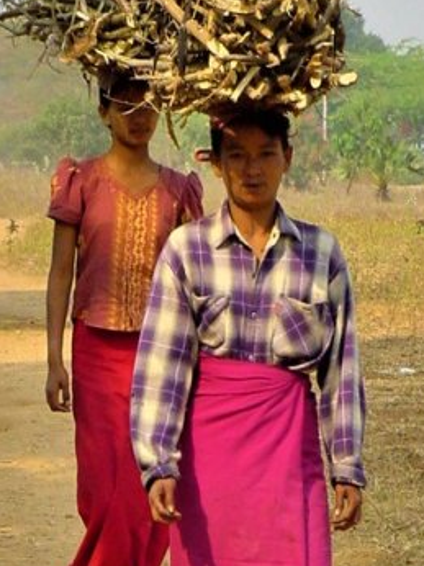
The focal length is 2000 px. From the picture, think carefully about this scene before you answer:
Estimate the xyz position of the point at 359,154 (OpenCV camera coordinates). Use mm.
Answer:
(3831, -3333, 52247)

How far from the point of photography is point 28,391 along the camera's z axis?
1255 centimetres

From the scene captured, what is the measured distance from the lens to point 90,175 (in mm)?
6414

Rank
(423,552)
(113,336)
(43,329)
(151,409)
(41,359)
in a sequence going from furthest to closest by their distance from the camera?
(43,329) → (41,359) → (423,552) → (113,336) → (151,409)

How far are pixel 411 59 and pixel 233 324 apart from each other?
73964 mm

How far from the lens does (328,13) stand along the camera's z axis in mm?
4756

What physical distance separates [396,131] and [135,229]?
7128 cm

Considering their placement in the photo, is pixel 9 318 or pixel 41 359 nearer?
pixel 41 359

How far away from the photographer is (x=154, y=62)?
17.3ft

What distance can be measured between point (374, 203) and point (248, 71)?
36.9m

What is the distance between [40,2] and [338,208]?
30.9 meters

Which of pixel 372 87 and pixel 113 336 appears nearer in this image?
pixel 113 336

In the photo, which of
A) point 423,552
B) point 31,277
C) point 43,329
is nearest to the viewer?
point 423,552

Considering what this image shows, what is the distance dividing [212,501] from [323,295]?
552mm

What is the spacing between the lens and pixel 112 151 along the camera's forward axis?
638 centimetres

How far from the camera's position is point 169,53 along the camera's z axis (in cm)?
503

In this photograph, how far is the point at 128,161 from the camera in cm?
634

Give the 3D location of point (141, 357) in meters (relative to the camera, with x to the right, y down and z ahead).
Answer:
(-0.17, 0.18, 4.71)

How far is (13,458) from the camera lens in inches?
393

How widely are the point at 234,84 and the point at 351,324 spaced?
0.63 m

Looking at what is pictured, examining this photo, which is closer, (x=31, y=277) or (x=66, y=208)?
(x=66, y=208)

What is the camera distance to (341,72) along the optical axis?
15.5ft

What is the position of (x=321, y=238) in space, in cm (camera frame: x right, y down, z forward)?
(26, -11, 479)
